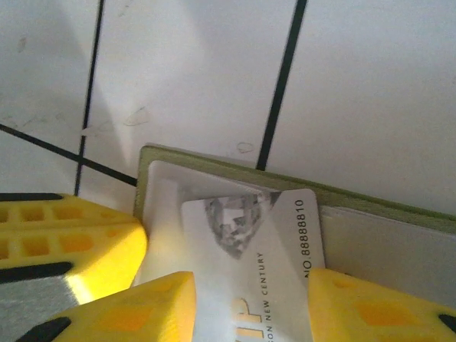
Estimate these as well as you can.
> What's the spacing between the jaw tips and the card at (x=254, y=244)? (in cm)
1.6 centimetres
